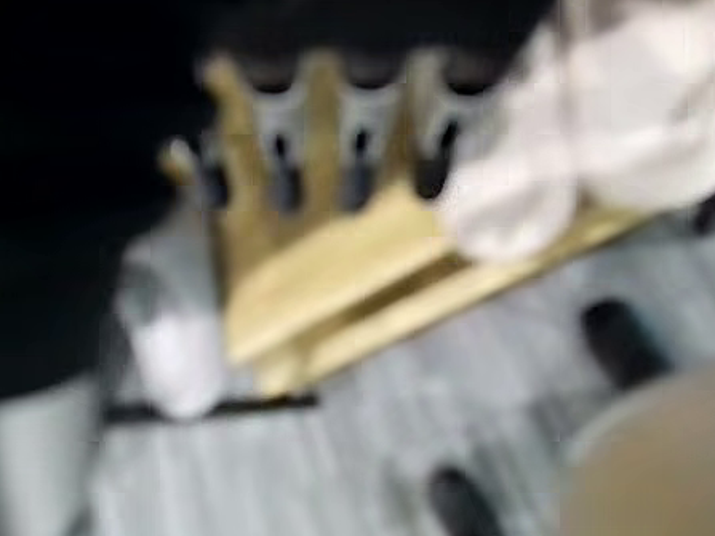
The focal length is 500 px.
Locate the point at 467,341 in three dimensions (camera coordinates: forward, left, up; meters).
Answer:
(0.626, -0.135, -0.091)

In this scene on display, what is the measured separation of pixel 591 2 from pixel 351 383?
501 millimetres

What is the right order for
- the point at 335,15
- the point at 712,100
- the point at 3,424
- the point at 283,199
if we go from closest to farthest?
1. the point at 335,15
2. the point at 3,424
3. the point at 283,199
4. the point at 712,100

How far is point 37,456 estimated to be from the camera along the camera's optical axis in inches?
4.62

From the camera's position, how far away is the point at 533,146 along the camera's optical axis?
12.99 inches

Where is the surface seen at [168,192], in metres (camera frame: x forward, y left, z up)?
(0.095, 0.036, 0.014)

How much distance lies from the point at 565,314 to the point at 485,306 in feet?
0.292

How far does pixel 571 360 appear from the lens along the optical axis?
57.4 cm

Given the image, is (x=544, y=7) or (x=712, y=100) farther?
(x=712, y=100)

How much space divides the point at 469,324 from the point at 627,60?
373 millimetres

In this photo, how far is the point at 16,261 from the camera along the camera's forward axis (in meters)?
0.081

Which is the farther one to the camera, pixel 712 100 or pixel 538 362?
pixel 538 362

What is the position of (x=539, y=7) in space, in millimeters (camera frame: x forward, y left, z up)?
(77, -26, 38)

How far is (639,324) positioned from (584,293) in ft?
0.211

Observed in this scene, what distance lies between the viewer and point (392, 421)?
64.6 centimetres

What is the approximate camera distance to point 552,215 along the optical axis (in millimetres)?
319

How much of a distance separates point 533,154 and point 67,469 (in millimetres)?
302

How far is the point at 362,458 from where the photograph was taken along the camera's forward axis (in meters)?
0.657

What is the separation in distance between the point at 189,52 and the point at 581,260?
1.945 feet

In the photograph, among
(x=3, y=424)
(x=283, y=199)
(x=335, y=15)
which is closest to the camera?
(x=335, y=15)

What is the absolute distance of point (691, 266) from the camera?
0.545 meters

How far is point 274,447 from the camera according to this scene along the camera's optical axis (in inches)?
27.87

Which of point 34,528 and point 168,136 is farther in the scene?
point 34,528
